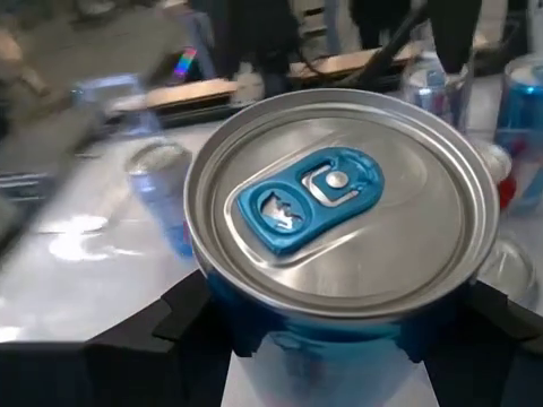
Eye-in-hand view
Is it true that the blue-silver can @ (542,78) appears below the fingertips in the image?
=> no
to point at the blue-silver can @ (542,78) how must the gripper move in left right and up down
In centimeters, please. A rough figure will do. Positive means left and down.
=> -18, -5
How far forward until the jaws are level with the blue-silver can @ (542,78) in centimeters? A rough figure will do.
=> 21
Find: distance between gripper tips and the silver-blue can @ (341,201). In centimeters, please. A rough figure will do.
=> 4
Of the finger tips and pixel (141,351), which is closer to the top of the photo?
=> the finger tips
